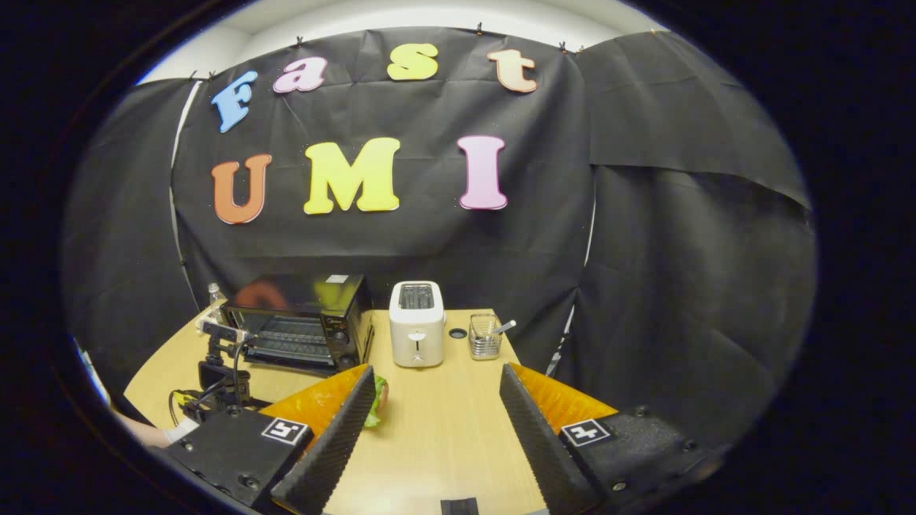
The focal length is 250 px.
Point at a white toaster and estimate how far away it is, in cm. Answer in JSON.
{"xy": [415, 301], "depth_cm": 60.5}
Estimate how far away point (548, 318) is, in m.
1.030
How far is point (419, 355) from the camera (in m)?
0.572
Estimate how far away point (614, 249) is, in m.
0.742
